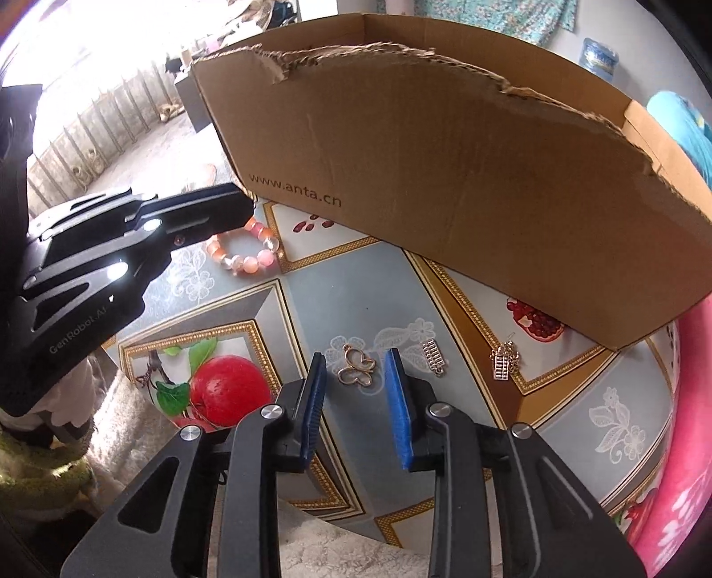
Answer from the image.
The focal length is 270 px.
[request] need distance the spot at pixel [399, 315] to the spot at pixel [507, 122]
Measure in metres.
[reply] distance from the spot at pixel [399, 315] to the spot at pixel [507, 122] is roughly 0.105 meters
[request] How much farther than the spot at pixel [507, 122] is the spot at pixel [268, 151] from the camera? Measure in metres.
[reply] The difference in camera distance, the spot at pixel [268, 151] minus the spot at pixel [507, 122], is 0.075 meters.
[request] Estimate the distance between the camera and the spot at pixel [174, 261]. Measure in metres.
[reply] The distance between the lens and the spot at pixel [174, 261] is 0.172 meters.
[request] Tell me the distance between the spot at pixel [174, 261] and the spot at pixel [135, 184]. Measure in metres.
[reply] The distance separating the spot at pixel [174, 261] and the spot at pixel [135, 184] is roughly 1.560 meters.
[request] Work out how far the spot at pixel [428, 507] is from the camera's viewpoint. Measure in metres.
[reply] The distance between the camera and the spot at pixel [428, 507] comes out to 0.095 meters.
[request] is the spot at pixel [135, 184] further away than 2 meters from cam
[reply] no
[request] What's the camera depth reading for the spot at pixel [438, 290]? Measure in metres.
[reply] Along the camera's viewing axis, the spot at pixel [438, 290] is 0.147 meters out.
